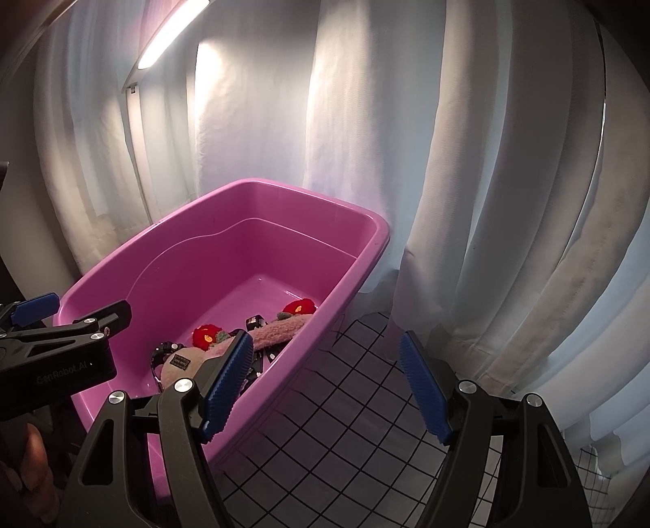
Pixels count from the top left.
range to the spot at pixel (292, 103): 32.1cm
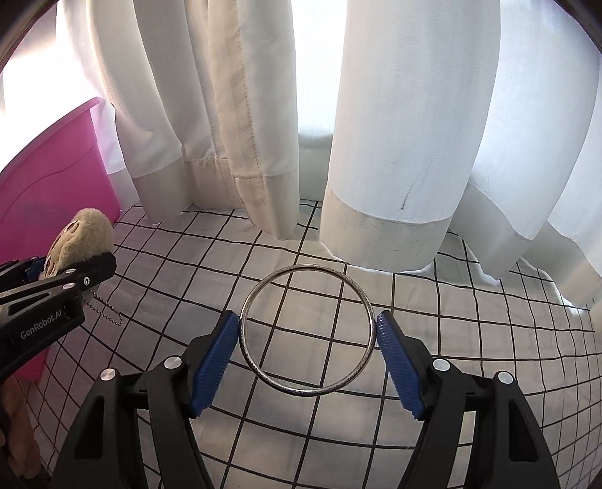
range to the spot at pixel (183, 84): 17.7cm
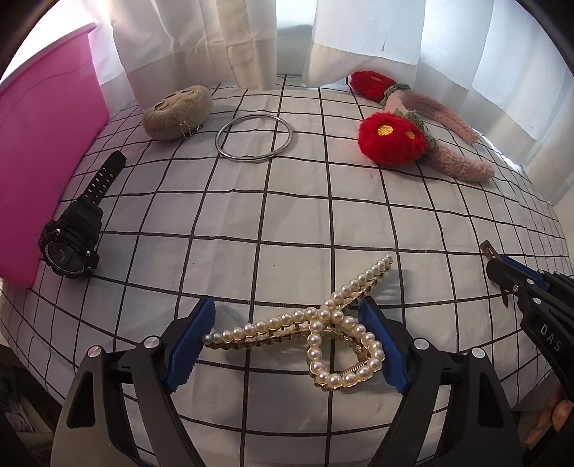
range to the spot at pixel (283, 208): 15.1cm
